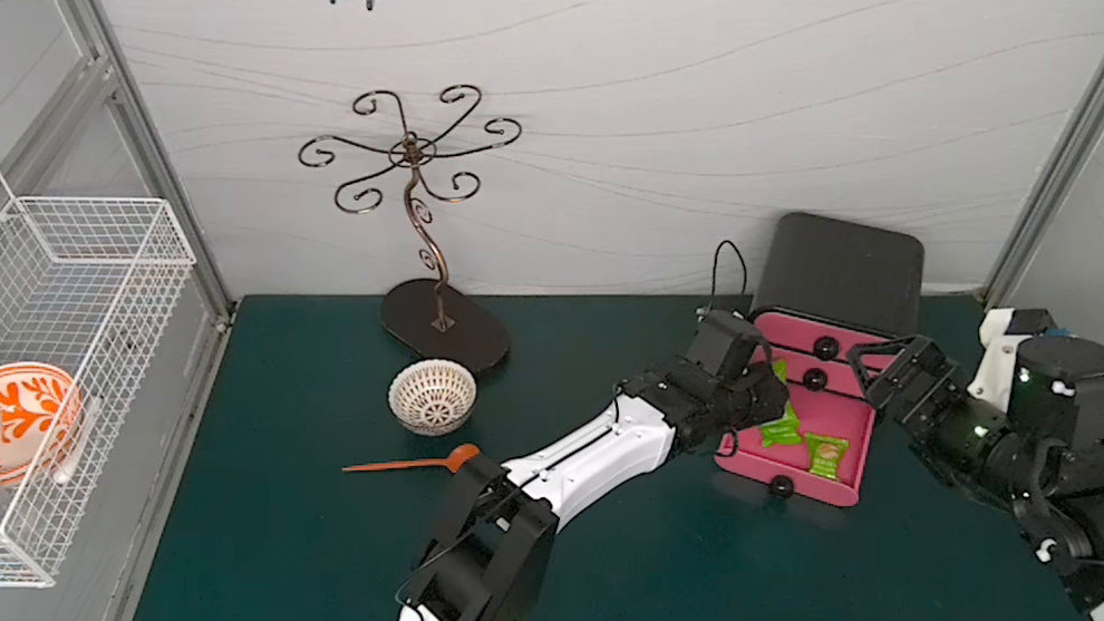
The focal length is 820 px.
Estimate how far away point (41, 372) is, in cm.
67.6
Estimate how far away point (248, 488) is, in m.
1.02
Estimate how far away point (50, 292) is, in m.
0.81
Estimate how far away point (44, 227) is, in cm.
80.1
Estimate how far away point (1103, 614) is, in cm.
49.5
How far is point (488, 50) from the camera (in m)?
0.98
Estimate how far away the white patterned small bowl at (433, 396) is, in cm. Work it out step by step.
Opposite edges: (415, 433), (451, 360)
Physical size: about 10.8 cm
Apparent size = sqrt((451 - 415)^2 + (433 - 360)^2) = 81 px
Depth = focal length * physical size / apparent size = 820 * 10.8 / 81 = 109.3 cm
